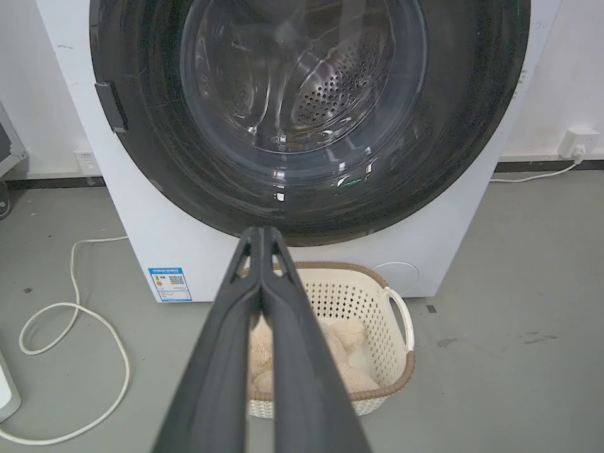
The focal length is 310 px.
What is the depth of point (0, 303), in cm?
73.4
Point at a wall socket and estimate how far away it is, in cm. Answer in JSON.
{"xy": [581, 136], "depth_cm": 92.8}
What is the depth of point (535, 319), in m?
0.624
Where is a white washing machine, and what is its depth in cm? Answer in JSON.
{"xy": [307, 117], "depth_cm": 45.1}
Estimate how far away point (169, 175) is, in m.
0.426
